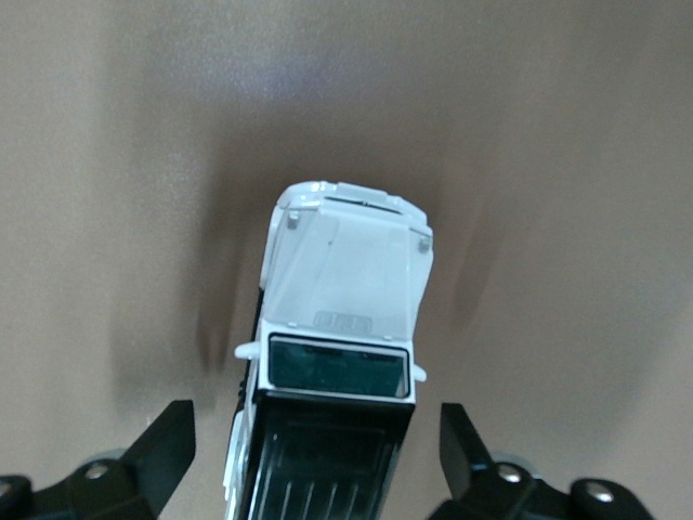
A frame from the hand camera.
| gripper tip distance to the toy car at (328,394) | 5.9 centimeters |
